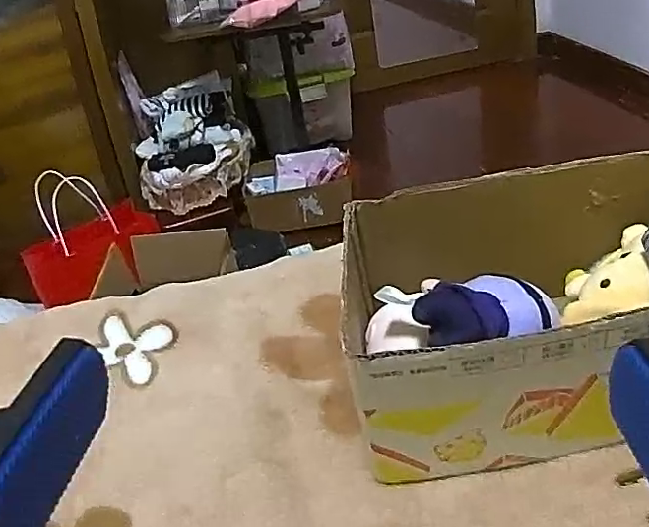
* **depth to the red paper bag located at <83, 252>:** 91.2 centimetres
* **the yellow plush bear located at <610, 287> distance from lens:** 31.7 centimetres
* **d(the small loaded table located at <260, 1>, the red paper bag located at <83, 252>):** 60.7 centimetres
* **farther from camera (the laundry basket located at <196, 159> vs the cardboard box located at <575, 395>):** the laundry basket
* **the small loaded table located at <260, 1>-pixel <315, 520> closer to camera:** pixel <315, 520>
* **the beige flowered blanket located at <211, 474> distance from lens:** 36.5 centimetres
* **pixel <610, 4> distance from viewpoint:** 172.7 centimetres
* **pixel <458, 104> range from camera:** 194.8 centimetres
